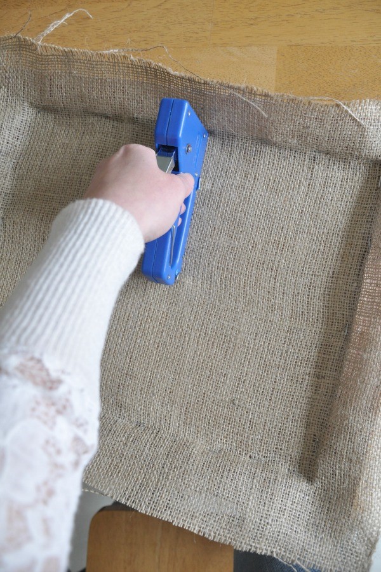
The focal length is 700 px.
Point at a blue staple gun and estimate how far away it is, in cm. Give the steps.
Pixel: (176, 160)
Endpoints: (164, 283), (185, 100)
Span in the image = √((185 - 164)² + (283 - 100)²) = 184 px
Real span ≈ 17.5 cm
Distance = focal length × real span / span in the image = 700 × 17.5 / 184 = 66.6 cm
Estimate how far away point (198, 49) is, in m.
0.775
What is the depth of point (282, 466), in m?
0.649
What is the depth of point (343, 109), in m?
0.670
